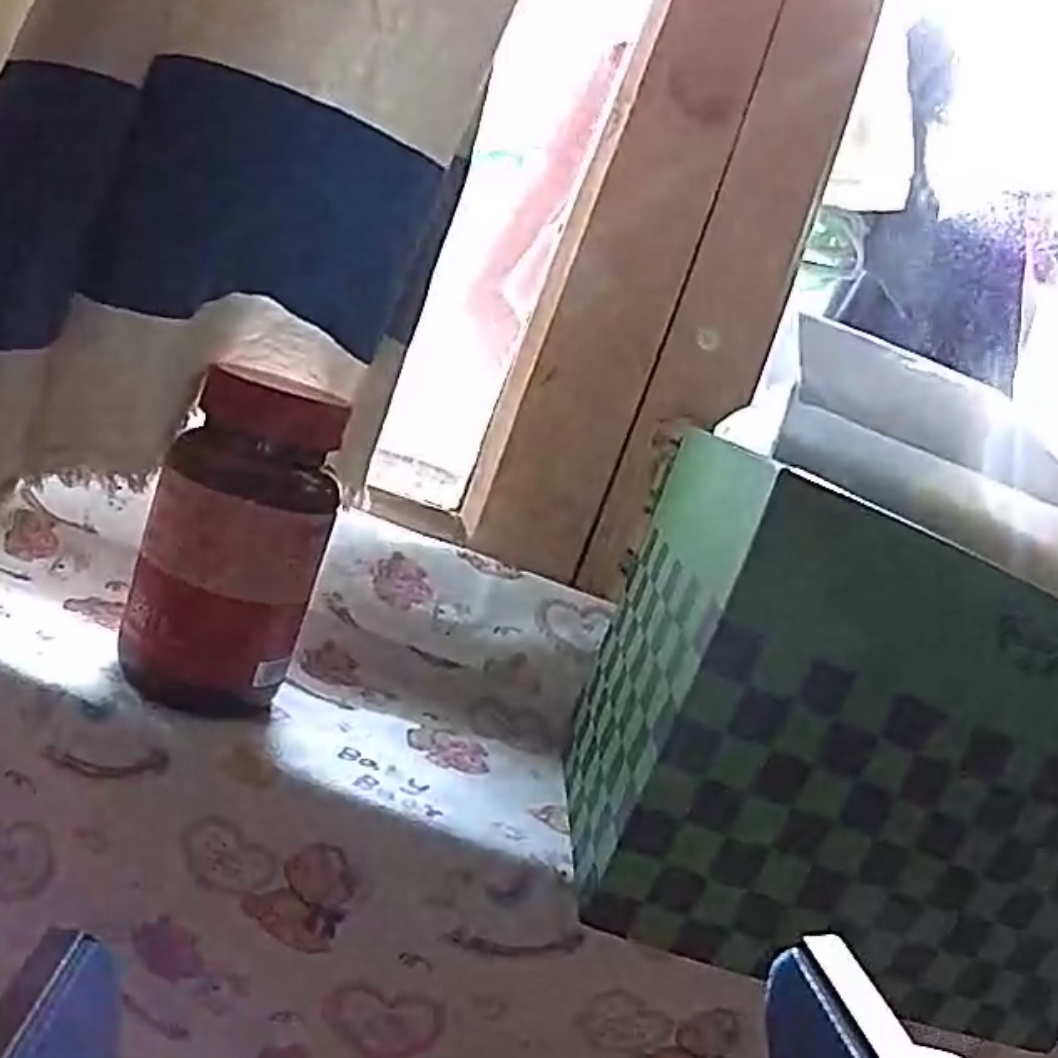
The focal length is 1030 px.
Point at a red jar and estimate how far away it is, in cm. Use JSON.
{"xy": [239, 525], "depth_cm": 29.5}
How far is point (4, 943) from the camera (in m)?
0.31
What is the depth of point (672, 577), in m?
0.30
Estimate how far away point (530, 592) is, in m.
0.41
